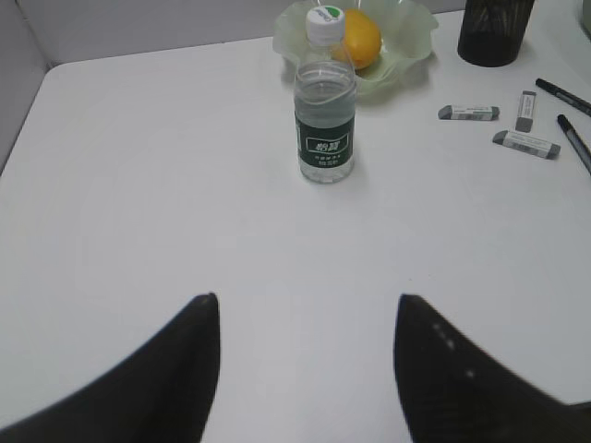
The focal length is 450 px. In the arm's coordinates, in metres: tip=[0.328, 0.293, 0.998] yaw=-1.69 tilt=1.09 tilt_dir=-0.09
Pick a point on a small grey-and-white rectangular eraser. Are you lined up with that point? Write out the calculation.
Small grey-and-white rectangular eraser: at (520, 142)
Spot straight below the gripper: below the picture
Error right in the picture: about 0.221 m
Error up in the picture: about 0.322 m
Picture right, in the arm's axes = (cos(yaw), sin(yaw)) = (cos(-1.69), sin(-1.69)) = (-0.119, -0.993)
Picture up, in the arm's axes = (-sin(yaw), cos(yaw)) = (0.993, -0.119)
Move = error right * picture right + error up * picture up = 0.221 * (-0.119, -0.993) + 0.322 * (0.993, -0.119) = (0.293, -0.258) m
New position = tip + move = (0.328, 0.293) + (0.293, -0.258) = (0.621, 0.035) m
Length of the move = sqrt(0.293^2 + (-0.258)^2) = 0.390 m
Lined up (within 0.02 m)? 0.390 >= 0.02, so no
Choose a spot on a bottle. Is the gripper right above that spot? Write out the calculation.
Bottle: at (325, 89)
Spot straight below the gripper: below the picture
Error right in the picture: about 0.014 m
Error up in the picture: about 0.291 m
Picture right, in the arm's axes = (cos(yaw), sin(yaw)) = (cos(-1.69), sin(-1.69)) = (-0.119, -0.993)
Picture up, in the arm's axes = (-sin(yaw), cos(yaw)) = (0.993, -0.119)
Move = error right * picture right + error up * picture up = 0.014 * (-0.119, -0.993) + 0.291 * (0.993, -0.119) = (0.287, -0.049) m
New position = tip + move = (0.328, 0.293) + (0.287, -0.049) = (0.615, 0.244) m
Length of the move = sqrt(0.287^2 + (-0.049)^2) = 0.291 m
Lined up (within 0.02 m)? 0.291 >= 0.02, so no
